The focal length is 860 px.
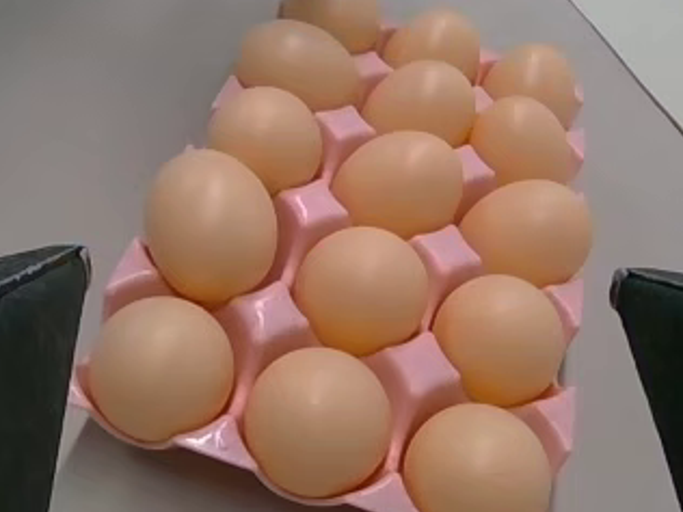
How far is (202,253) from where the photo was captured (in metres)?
0.247

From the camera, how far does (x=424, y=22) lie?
14.20 inches

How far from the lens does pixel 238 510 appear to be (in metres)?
0.241

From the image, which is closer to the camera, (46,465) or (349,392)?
(46,465)

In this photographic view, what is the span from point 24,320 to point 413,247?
0.209 meters

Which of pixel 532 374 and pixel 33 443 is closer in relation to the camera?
pixel 33 443

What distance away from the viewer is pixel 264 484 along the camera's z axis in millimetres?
248

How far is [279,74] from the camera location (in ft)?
1.045

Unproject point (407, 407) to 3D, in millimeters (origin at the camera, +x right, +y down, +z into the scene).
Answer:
(18, 42, 244)

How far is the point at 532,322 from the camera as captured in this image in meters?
0.254

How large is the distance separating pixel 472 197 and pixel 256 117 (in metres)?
0.082

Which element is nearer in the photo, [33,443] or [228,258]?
[33,443]

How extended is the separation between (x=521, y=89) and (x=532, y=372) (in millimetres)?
143

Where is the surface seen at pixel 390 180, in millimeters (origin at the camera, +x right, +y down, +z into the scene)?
(16, -25, 282)

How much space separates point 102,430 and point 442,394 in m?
0.099

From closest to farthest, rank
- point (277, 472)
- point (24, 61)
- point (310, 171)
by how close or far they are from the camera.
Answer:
point (277, 472), point (310, 171), point (24, 61)

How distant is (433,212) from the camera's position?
0.284m

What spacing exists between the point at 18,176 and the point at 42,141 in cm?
2.2

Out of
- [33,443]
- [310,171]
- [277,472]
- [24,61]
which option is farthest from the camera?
[24,61]

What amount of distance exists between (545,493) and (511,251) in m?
0.081

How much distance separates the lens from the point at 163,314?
0.227 metres

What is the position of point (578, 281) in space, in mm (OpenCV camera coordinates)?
(80, 8, 297)

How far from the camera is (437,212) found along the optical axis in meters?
0.285
